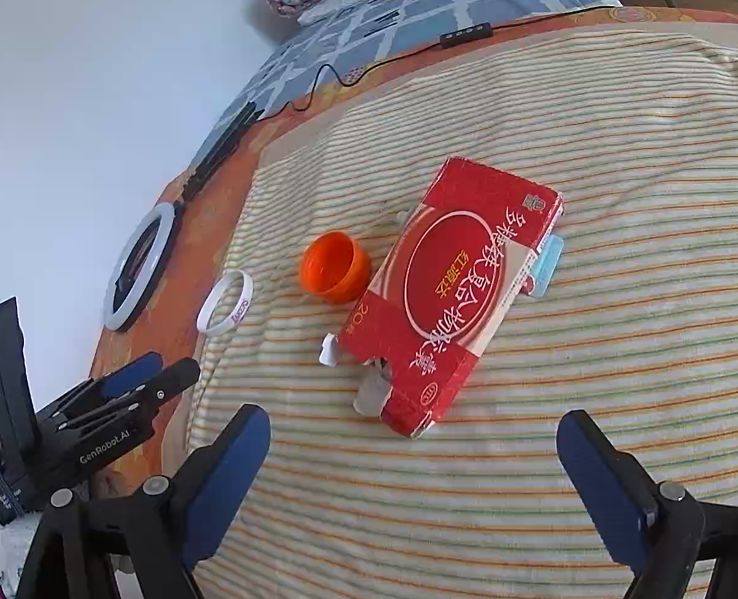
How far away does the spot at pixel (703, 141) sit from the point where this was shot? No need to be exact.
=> ~16cm
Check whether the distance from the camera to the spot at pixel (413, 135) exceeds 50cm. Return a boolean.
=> false
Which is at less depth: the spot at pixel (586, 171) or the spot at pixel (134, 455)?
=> the spot at pixel (586, 171)
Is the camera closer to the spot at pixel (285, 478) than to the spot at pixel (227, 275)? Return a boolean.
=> true
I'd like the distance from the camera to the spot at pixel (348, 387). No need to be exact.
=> ~23cm
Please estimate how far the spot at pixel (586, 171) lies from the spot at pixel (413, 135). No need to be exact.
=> ~16cm
